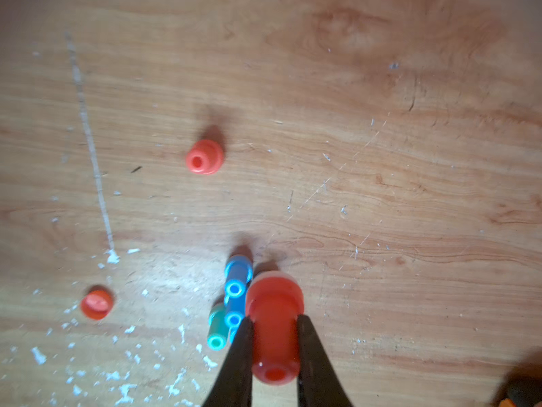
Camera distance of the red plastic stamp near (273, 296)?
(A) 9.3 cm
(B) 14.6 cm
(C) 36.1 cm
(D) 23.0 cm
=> A
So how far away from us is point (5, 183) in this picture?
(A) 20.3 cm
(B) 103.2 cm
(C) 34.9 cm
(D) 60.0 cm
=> A
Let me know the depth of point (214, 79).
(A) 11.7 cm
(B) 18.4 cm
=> B
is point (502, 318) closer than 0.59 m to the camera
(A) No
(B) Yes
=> B
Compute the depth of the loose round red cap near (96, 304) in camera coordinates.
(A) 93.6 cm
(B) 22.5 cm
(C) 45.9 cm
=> B
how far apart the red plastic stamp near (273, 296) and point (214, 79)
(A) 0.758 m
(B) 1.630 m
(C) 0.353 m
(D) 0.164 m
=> D
